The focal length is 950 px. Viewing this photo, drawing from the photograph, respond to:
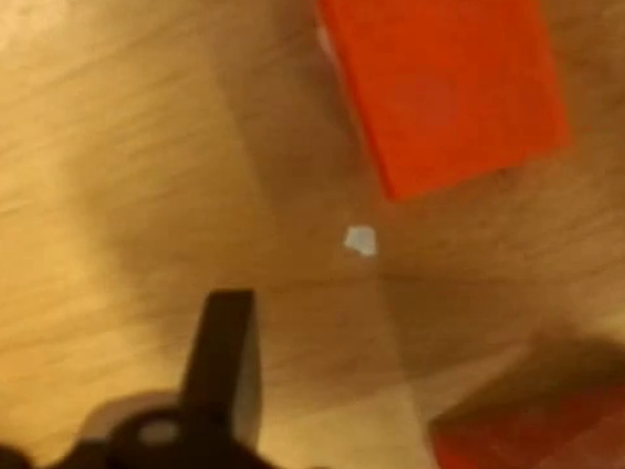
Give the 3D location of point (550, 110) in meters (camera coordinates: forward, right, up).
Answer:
(0.143, 0.036, 0.019)

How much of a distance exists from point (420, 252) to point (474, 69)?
0.115ft

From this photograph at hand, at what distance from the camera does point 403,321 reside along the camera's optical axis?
167 mm

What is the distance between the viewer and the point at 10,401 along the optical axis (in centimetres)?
17.8

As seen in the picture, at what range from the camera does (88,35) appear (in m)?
0.156

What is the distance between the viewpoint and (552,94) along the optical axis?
0.142 metres

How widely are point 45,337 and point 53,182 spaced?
29mm

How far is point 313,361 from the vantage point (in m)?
0.170

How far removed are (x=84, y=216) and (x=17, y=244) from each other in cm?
1.3

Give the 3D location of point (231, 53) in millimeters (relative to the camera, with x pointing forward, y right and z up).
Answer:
(154, -12, 28)

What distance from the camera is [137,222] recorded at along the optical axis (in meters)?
0.165

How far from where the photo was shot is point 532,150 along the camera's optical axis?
145mm

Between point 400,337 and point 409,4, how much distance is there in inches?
2.33

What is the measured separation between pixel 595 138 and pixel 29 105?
0.092m

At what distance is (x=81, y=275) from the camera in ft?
0.553

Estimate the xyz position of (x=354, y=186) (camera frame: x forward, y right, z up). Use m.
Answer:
(0.160, 0.007, 0.008)

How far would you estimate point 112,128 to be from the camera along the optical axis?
0.160 meters
